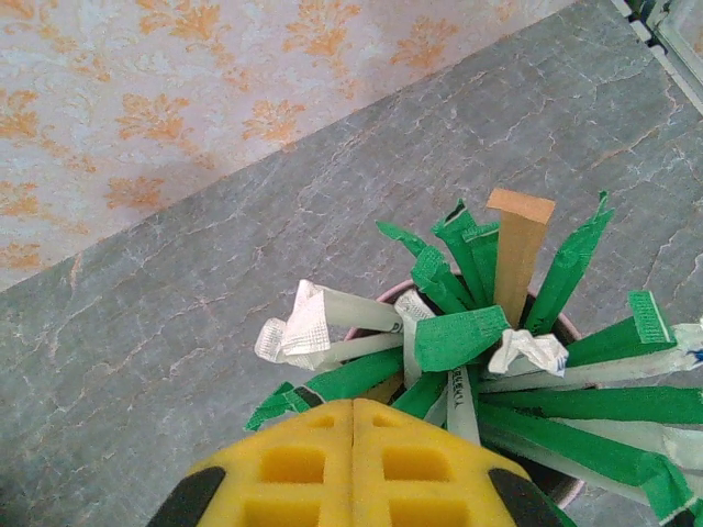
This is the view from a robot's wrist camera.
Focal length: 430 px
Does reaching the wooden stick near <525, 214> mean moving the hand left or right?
right
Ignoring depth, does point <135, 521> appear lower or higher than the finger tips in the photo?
lower
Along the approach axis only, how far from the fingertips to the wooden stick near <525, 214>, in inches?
about 1.1 inches
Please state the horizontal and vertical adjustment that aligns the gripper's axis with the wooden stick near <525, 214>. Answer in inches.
right 1.6 inches, up 1.5 inches
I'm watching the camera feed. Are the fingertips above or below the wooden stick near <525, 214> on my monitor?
below
